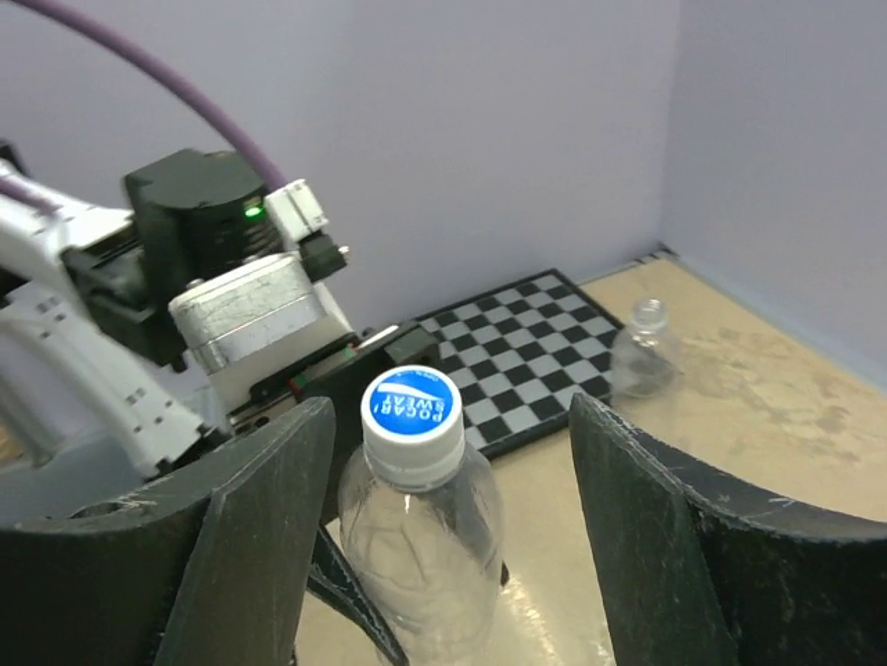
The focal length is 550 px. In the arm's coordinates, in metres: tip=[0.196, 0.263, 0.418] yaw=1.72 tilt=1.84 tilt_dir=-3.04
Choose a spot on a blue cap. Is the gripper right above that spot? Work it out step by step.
Blue cap: pixel (412, 411)
Spot straight below the gripper: (457, 448)
Offset right in the picture ≈ -0.010 m
Offset up in the picture ≈ 0.000 m
Picture right, in the arm's axes = (cos(yaw), sin(yaw)) = (cos(1.72), sin(1.72)) = (-0.149, 0.989)
Picture up, in the arm's axes = (-sin(yaw), cos(yaw)) = (-0.989, -0.149)
Move = offset right * picture right + offset up * picture up = -0.010 * (-0.149, 0.989) + 0.000 * (-0.989, -0.149) = (0.001, -0.010) m
New position = tip + move = (0.196, 0.263) + (0.001, -0.010) = (0.197, 0.253) m
Length of the move = sqrt(0.001^2 + (-0.010)^2) = 0.010 m
Lined up (within 0.02 m)? 0.010 < 0.02, so yes
